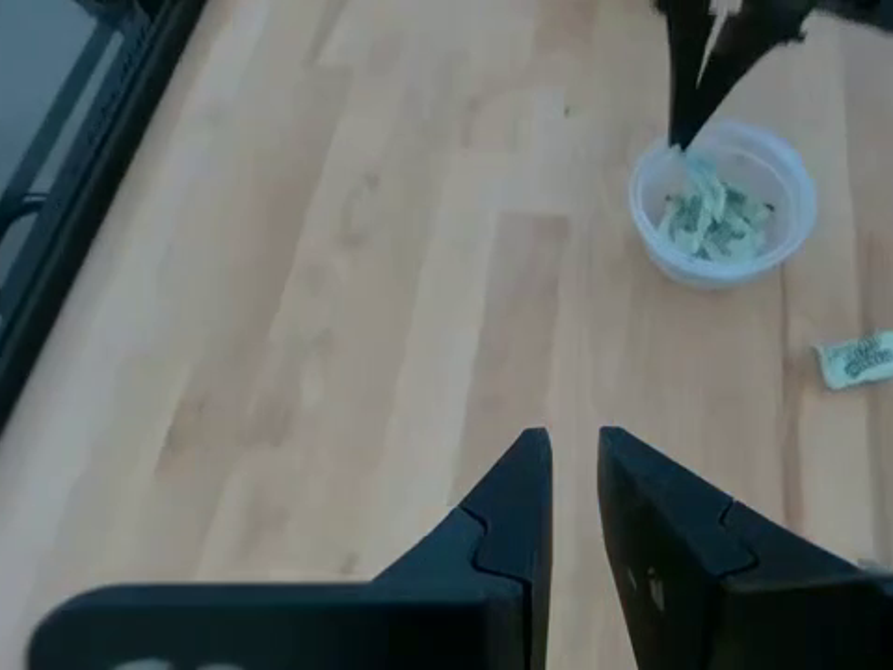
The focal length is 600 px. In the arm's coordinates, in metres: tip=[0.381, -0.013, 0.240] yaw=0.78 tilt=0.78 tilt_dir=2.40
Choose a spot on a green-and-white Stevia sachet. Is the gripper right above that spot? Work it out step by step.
Green-and-white Stevia sachet: at (869, 360)
Spot straight below the gripper: (554, 560)
Error right in the image ≈ 0.192 m
Error up in the image ≈ 0.111 m
Image right, in the arm's axes = (cos(yaw), sin(yaw)) = (cos(0.78), sin(0.78)) = (0.711, 0.703)
Image up, in the arm's axes = (-sin(yaw), cos(yaw)) = (-0.703, 0.711)
Move = error right × image right + error up × image up = 0.192 × (0.711, 0.703) + 0.111 × (-0.703, 0.711) = (0.058, 0.214) m
Goal = tip + move = (0.381, -0.013) + (0.058, 0.214) = (0.439, 0.201) m
Distance to move = √(0.058² + 0.214²) = 0.222 m
Lined up (within 0.02 m)? 0.222 ≥ 0.02, so no
